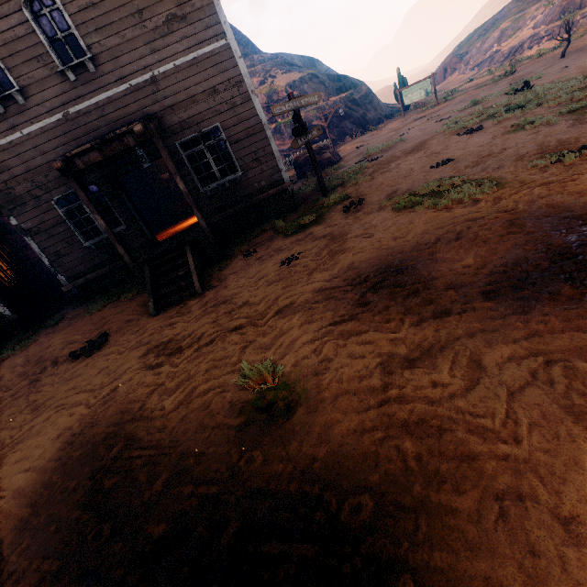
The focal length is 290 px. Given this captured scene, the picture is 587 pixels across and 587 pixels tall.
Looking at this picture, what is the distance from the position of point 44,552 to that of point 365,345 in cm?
343

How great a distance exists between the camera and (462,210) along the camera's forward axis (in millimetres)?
5172

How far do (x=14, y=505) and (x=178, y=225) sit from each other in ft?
36.0

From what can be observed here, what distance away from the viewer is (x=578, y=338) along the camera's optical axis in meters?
2.31

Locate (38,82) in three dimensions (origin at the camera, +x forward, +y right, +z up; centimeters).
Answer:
(758, -658, 546)

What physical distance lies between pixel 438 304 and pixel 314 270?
2530 mm

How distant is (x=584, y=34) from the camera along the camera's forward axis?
2300 centimetres

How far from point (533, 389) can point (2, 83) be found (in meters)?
17.7

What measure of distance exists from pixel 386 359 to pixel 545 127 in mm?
8812

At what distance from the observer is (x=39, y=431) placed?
14.3 ft

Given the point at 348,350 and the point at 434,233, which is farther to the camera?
the point at 434,233

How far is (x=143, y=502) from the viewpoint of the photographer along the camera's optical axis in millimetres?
2580

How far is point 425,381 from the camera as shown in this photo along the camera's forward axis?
8.14 ft

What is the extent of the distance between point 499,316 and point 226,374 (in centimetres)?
307

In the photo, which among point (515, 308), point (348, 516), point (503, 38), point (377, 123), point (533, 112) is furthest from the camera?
point (503, 38)

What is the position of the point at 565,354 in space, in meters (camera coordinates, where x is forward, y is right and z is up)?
(2.28, 2.11, -0.47)

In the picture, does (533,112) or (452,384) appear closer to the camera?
(452,384)

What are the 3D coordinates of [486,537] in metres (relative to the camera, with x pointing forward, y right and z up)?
(1.54, 1.01, -1.28)

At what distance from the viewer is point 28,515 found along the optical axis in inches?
117

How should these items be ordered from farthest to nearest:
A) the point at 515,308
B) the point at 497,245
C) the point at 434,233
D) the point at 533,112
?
1. the point at 533,112
2. the point at 434,233
3. the point at 497,245
4. the point at 515,308

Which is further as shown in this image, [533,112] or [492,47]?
[492,47]

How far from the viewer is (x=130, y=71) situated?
786 centimetres

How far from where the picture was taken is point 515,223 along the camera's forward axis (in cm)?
417
